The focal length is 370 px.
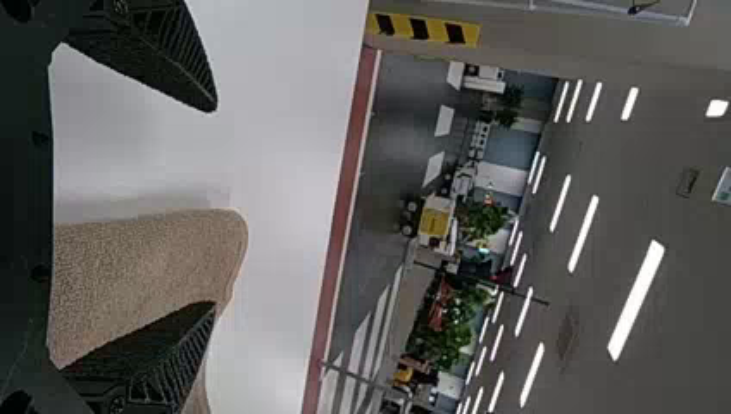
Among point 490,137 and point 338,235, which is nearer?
point 338,235

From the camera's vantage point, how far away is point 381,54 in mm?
3129

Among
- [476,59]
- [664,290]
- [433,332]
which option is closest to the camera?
[476,59]

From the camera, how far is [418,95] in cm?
472.5

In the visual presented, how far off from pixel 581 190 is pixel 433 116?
3.190m

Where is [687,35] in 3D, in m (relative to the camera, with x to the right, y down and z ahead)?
(1.363, -0.722, 1.570)

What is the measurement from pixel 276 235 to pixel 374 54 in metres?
2.791

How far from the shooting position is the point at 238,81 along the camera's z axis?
320 millimetres

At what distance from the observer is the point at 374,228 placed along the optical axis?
173.85 inches

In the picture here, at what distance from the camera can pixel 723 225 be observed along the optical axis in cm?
271.3

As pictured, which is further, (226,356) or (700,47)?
(700,47)

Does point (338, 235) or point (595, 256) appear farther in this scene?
point (595, 256)

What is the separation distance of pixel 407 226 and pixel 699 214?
153.62 inches

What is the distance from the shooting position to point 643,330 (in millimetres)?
3385

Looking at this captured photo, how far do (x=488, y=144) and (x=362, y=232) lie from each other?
36.569ft

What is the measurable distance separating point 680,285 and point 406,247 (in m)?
4.125

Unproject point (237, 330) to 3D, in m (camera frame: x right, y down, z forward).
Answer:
(-0.143, 0.139, 0.413)

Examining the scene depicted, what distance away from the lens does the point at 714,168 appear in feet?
9.830

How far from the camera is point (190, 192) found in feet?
0.992

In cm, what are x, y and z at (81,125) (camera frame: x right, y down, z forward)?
(-16.5, -4.7, 21.5)

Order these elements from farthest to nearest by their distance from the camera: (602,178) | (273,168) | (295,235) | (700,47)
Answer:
(602,178) > (700,47) > (295,235) > (273,168)

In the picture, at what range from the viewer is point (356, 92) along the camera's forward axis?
9.247 ft

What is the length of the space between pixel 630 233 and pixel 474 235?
512.7cm
